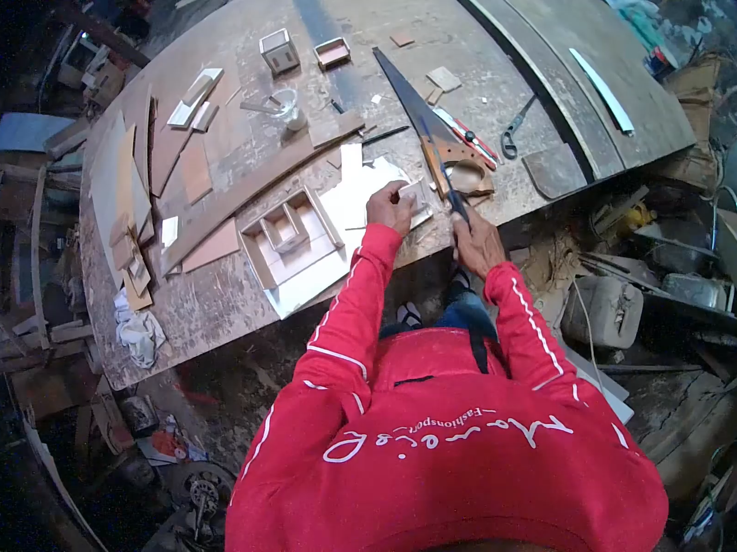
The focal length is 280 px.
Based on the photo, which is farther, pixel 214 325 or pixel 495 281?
pixel 214 325

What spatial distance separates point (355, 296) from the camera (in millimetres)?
389

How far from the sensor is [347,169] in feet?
1.744

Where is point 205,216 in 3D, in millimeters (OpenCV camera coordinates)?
(-401, -141, 594)

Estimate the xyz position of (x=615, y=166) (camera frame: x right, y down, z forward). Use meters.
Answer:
(0.597, -0.272, 0.453)

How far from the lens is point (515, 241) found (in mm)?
1263

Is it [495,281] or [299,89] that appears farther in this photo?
[299,89]

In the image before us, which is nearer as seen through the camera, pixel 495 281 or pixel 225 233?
pixel 495 281

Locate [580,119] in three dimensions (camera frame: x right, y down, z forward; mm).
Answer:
(509, -391, 466)

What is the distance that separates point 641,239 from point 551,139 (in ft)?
3.013

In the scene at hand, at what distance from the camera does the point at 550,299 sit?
47.92 inches

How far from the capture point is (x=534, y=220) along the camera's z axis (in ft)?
3.931

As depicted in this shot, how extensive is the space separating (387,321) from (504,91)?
3.415 feet

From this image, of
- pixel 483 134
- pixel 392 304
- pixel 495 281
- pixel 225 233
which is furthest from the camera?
pixel 392 304

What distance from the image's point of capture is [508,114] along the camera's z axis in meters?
0.511

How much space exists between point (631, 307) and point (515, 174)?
940mm

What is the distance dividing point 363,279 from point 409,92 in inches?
17.67

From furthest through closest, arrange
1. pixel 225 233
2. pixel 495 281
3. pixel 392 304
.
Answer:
1. pixel 392 304
2. pixel 225 233
3. pixel 495 281

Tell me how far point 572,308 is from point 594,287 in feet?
0.687

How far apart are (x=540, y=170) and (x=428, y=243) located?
303 millimetres

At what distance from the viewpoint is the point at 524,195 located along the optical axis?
518 millimetres

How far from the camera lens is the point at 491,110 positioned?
1.711ft

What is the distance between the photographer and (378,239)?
1.338 ft
